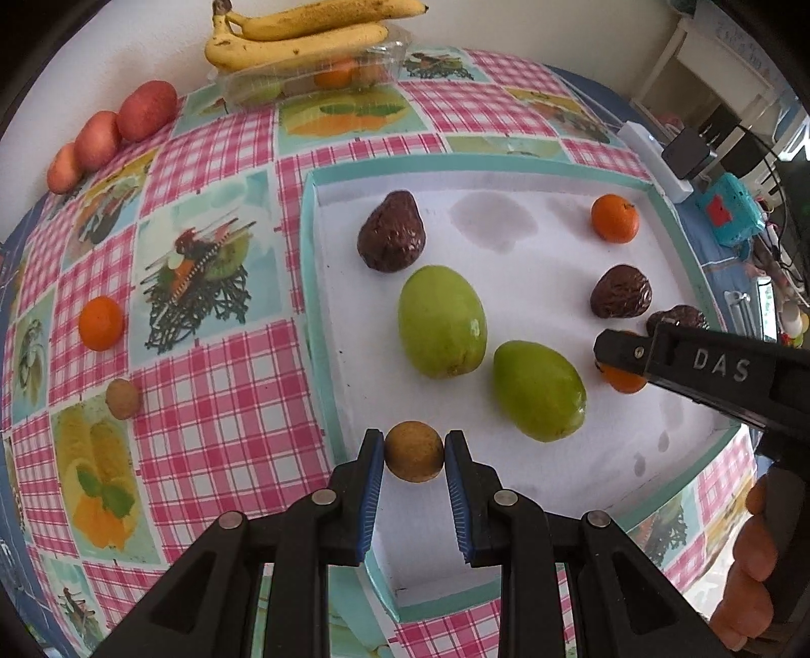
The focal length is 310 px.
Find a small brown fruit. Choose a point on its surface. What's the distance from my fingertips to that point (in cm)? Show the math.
Where the fingertips would meet: pixel (409, 437), depth ≈ 13.1 cm
Small brown fruit: pixel (414, 452), depth ≈ 11.3 cm
Ahead = object depth − fingertip depth = 11.3 − 13.1 = -1.8 cm
Right of the fingertips ≈ 0.2 cm
Down from the fingertips ≈ 0.1 cm
Total distance = √(ahead² + right² + down²) = √((-1.8)² + 0.2² + 0.1²) = 1.8 cm
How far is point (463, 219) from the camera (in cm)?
17.5
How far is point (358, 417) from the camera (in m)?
0.14
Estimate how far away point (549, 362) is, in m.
0.13
